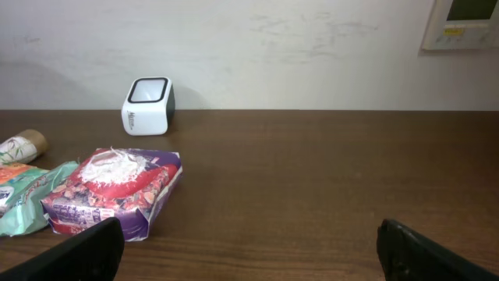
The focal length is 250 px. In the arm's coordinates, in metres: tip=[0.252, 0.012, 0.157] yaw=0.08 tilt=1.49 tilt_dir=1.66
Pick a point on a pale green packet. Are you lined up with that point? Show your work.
Pale green packet: at (23, 219)
Going straight down, the gripper lands: below the picture
Error right in the picture ~ -0.257 m
Error up in the picture ~ 0.134 m
Picture right, in the arm's axes = (cos(yaw), sin(yaw)) = (cos(0.08), sin(0.08)) = (0.997, 0.080)
Picture up, in the arm's axes = (-sin(yaw), cos(yaw)) = (-0.080, 0.997)
Move = error right * picture right + error up * picture up = -0.257 * (0.997, 0.080) + 0.134 * (-0.080, 0.997) = (-0.267, 0.113) m
Goal = tip + move = (0.252, 0.012) + (-0.267, 0.113) = (-0.015, 0.125) m
Length of the move = sqrt((-0.267)**2 + 0.113**2) = 0.290 m
Lined up (within 0.02 m)? 0.290 >= 0.02, so no
